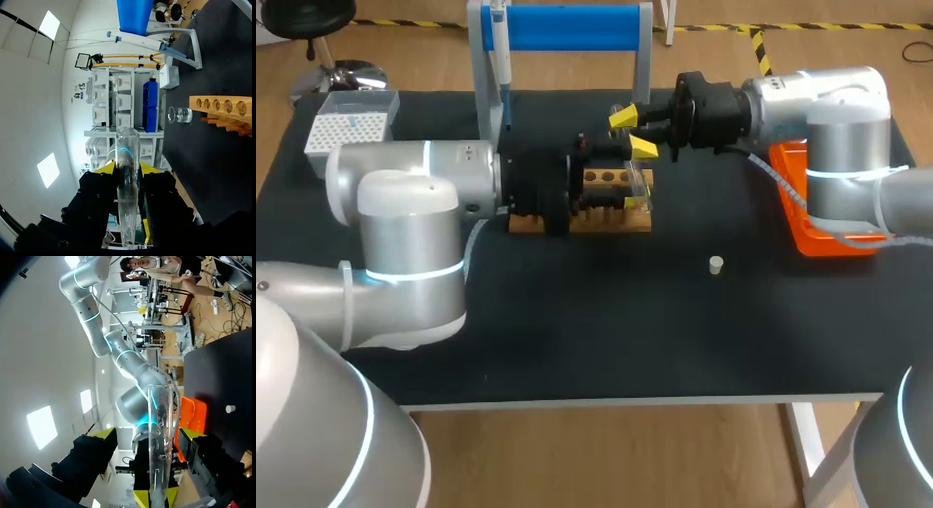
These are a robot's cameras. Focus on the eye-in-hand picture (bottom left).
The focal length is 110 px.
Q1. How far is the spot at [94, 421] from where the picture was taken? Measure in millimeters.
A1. Around 3504 millimeters.

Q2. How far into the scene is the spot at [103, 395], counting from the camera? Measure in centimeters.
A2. Around 451.4 centimeters.

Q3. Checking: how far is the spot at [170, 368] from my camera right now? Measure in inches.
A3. Around 109.1 inches.

